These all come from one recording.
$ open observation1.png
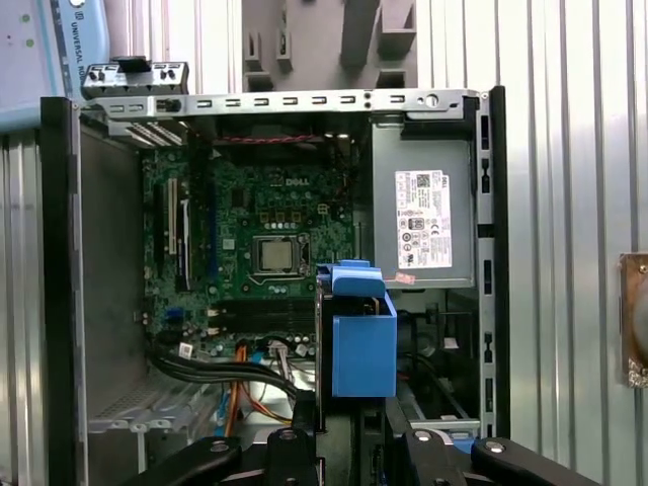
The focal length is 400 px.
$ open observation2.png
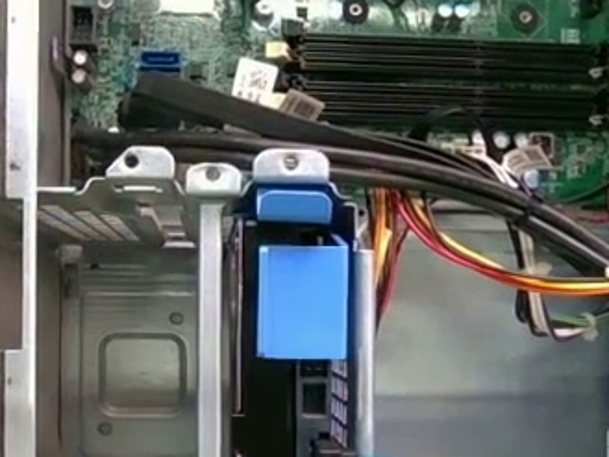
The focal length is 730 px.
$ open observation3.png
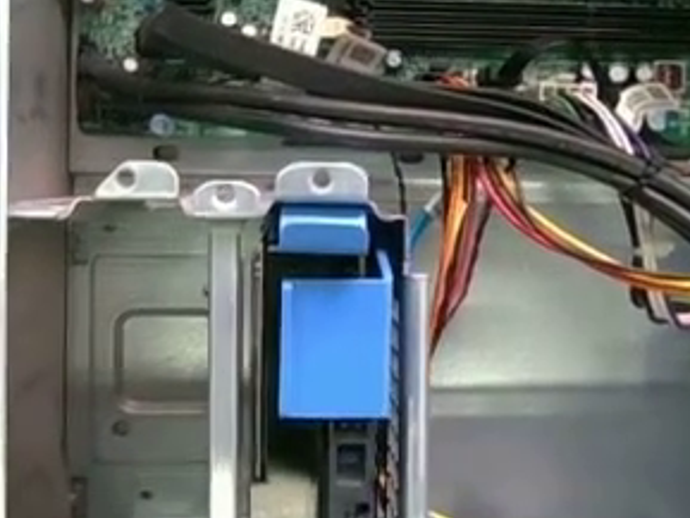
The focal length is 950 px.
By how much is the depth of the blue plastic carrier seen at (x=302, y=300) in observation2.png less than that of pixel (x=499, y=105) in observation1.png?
13 cm.
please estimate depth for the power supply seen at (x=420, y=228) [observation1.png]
Approx. 32 cm.
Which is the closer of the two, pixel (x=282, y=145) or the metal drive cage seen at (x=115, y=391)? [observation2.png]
Pixel (x=282, y=145).
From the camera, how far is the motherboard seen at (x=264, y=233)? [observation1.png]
Approx. 46 cm.
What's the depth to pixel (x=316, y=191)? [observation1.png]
Approx. 46 cm.
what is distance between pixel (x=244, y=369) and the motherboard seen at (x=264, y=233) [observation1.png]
Approx. 15 cm.
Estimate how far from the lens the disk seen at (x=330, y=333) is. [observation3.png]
Approx. 18 cm.
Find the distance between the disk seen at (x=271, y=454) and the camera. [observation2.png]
Approx. 17 cm.
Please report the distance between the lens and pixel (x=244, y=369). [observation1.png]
Approx. 40 cm.
